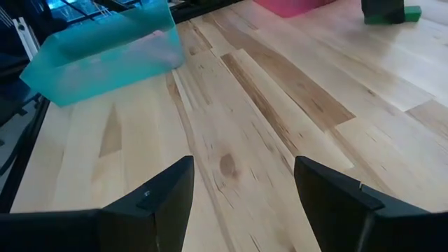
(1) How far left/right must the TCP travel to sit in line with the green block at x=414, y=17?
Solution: Estimate: 28.1cm to the right.
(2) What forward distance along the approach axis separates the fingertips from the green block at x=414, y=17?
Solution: Estimated 29.8cm.
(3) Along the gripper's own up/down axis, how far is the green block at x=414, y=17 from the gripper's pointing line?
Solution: Shift 9.1cm up to line up.
